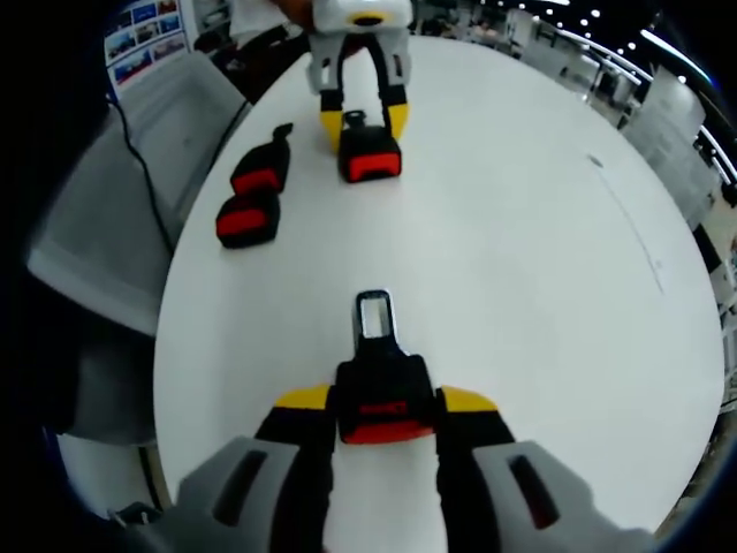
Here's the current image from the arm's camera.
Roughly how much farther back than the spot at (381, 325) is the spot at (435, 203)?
5.1 cm
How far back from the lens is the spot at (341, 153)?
20.2 cm
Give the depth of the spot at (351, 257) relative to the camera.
17.8 cm
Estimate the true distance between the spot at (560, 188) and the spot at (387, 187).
21.9 cm
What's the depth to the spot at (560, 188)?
22.0 cm
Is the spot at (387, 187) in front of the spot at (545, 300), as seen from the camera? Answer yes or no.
no
